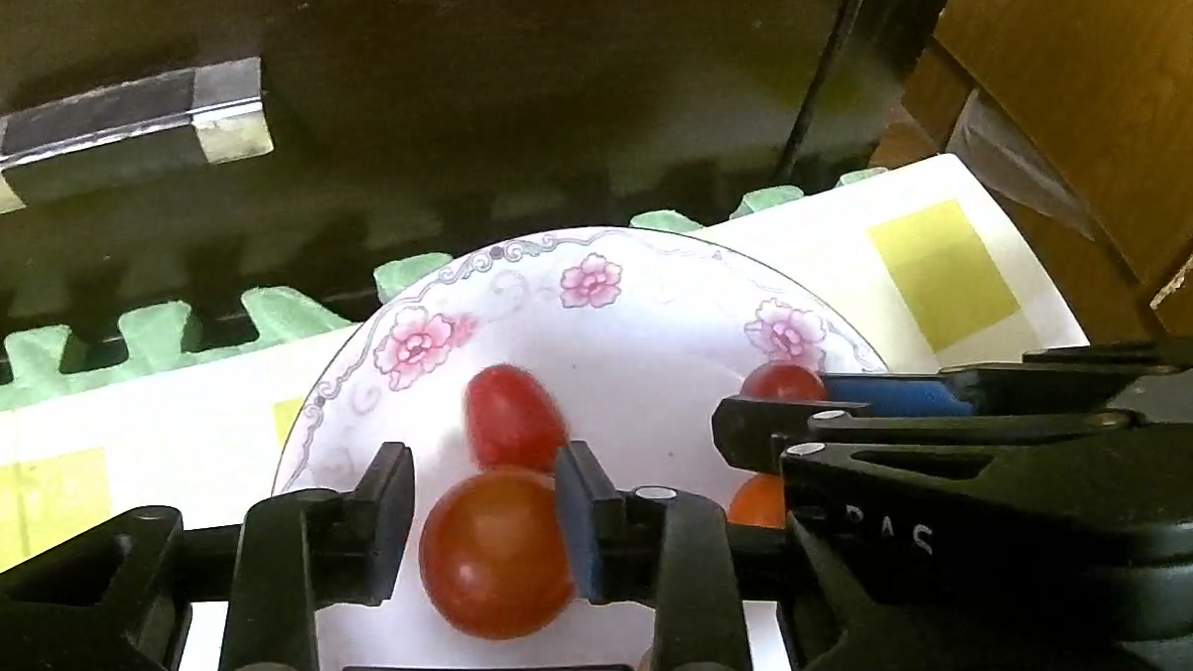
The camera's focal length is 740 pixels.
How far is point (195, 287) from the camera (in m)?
0.24
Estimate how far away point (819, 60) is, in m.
0.23
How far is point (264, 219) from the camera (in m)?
0.23
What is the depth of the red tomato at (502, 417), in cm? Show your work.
True size ≈ 2.9 cm
Edge pixels: (463, 414), (565, 422)
Size in the image = √((565 - 463)² + (422 - 414)²) = 102 px
Depth = focal length × true size / size in the image = 740 × 2.9 / 102 = 21.0 cm
